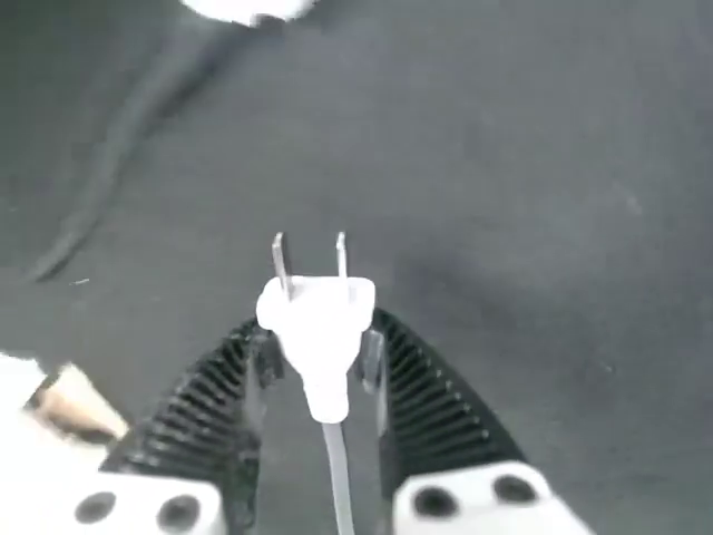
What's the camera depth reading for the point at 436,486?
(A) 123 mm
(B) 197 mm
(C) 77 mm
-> C
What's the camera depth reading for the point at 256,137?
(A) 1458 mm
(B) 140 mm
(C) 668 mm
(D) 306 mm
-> B
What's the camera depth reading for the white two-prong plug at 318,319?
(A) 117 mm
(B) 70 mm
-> A
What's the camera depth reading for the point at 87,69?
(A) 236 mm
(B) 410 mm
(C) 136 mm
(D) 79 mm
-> C
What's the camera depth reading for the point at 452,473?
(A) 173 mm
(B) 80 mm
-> B
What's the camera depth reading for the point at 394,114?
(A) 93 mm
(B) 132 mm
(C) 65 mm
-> B
